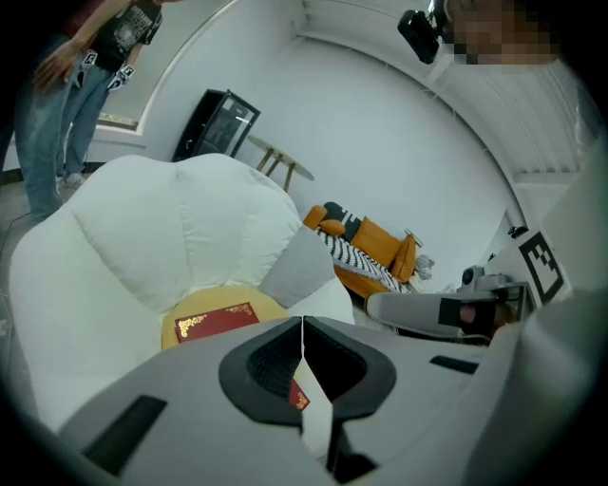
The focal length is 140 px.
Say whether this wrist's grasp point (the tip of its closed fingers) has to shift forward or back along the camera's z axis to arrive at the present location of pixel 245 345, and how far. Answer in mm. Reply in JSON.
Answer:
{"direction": "back", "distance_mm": 44}

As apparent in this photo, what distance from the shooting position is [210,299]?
0.34 m

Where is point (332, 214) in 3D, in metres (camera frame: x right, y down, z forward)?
(0.307, -0.337, 1.531)

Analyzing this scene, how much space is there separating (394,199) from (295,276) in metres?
1.57

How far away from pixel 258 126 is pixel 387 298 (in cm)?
221.7

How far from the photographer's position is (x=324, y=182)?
5.153 ft

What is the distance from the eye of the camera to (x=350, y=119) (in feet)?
4.35

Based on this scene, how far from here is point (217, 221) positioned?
34.5cm

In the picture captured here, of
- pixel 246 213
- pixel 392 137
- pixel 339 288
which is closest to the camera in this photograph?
pixel 246 213

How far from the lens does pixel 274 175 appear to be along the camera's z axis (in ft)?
5.32

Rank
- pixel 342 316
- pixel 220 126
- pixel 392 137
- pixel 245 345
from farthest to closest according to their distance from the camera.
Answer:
pixel 392 137
pixel 220 126
pixel 342 316
pixel 245 345

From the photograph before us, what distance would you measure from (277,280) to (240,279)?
5.04 inches

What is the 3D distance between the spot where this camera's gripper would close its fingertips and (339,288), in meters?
0.51

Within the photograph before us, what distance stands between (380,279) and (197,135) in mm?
2185

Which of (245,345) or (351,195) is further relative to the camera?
(351,195)

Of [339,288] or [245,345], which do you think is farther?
[339,288]

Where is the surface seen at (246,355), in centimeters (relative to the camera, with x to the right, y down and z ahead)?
(-3.0, 5.8, 6.1)

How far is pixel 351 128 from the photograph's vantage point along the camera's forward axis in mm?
1356

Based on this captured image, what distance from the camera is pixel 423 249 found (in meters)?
1.51

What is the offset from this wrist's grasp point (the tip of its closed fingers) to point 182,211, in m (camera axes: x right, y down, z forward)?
(-0.293, -0.133, 0.166)

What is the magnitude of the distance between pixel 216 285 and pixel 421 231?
2.04 meters

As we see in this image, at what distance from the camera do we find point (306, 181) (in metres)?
1.60

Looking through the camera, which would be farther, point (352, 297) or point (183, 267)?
point (352, 297)

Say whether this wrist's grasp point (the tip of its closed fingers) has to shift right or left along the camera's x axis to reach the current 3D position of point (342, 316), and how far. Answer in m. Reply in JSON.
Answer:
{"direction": "right", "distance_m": 0.133}

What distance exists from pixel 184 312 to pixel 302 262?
15.66 inches

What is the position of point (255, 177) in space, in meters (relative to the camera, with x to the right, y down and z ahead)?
(-0.166, -0.229, 0.451)

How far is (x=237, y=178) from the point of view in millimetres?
390
